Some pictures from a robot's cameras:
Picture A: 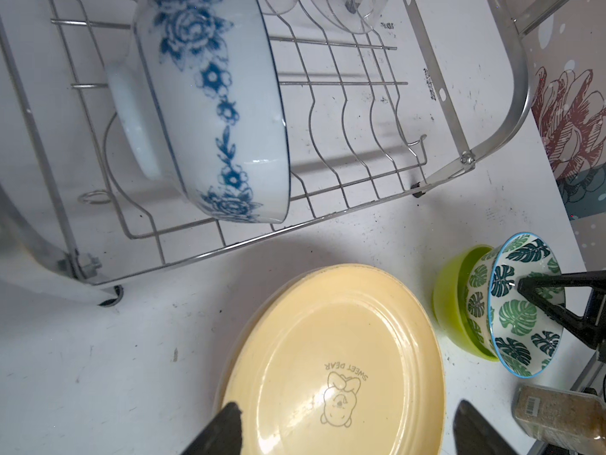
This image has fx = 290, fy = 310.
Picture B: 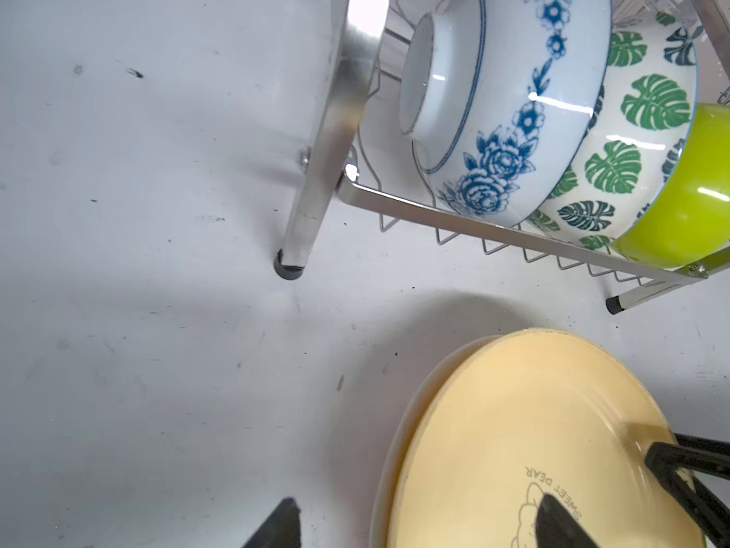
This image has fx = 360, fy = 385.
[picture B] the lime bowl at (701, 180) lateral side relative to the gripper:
right
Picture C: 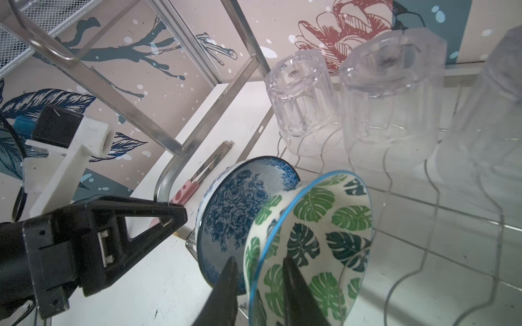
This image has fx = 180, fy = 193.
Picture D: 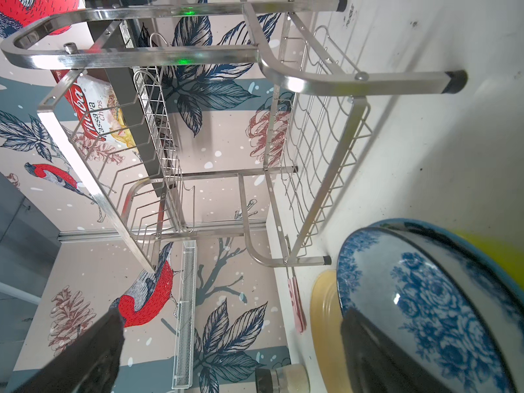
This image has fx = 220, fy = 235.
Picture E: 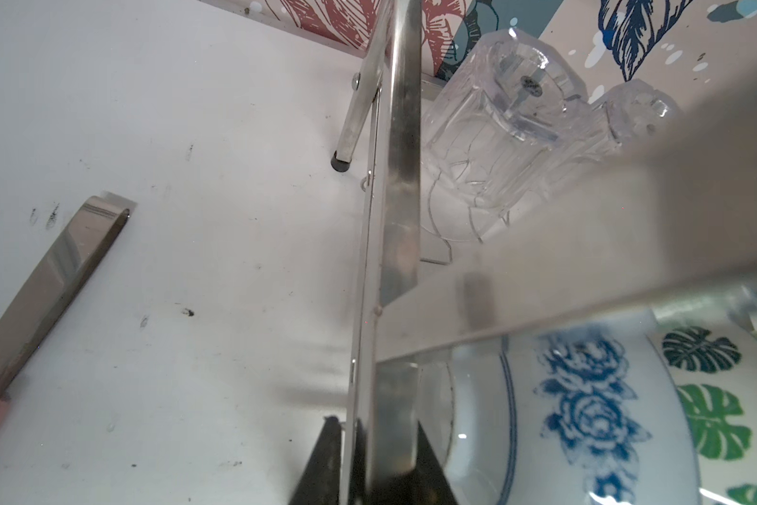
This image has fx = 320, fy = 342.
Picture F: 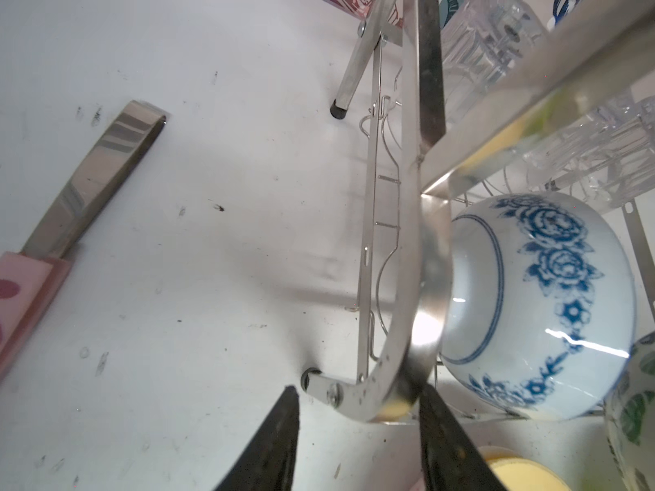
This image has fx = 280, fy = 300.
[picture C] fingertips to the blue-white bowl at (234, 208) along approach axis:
90mm
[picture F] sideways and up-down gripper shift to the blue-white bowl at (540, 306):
right by 75mm, up by 15mm
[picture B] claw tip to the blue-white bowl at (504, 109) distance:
136mm
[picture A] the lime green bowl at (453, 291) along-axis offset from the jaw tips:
175mm
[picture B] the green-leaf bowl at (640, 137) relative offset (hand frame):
right by 105mm, up by 80mm, forward by 116mm
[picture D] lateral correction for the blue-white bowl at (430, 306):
right
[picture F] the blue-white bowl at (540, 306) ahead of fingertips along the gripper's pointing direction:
26mm
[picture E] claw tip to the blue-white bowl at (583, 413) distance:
65mm
